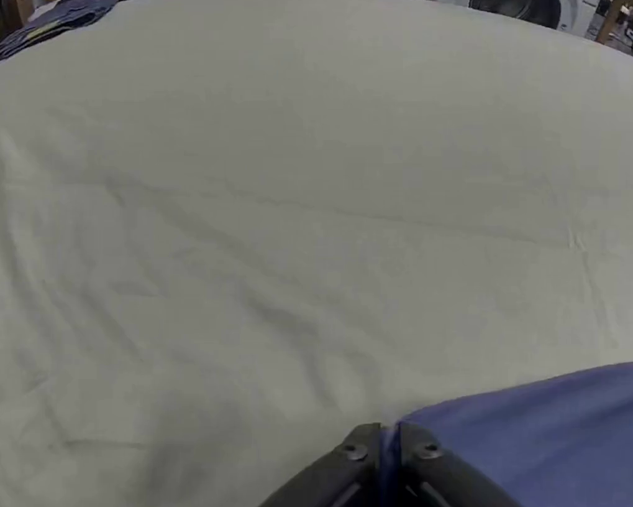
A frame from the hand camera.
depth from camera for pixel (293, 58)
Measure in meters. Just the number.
0.362
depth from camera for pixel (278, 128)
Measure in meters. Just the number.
0.278
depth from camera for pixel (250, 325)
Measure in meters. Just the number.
0.181
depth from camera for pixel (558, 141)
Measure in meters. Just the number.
0.286
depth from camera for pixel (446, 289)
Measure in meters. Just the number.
0.192
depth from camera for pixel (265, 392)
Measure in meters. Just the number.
0.163
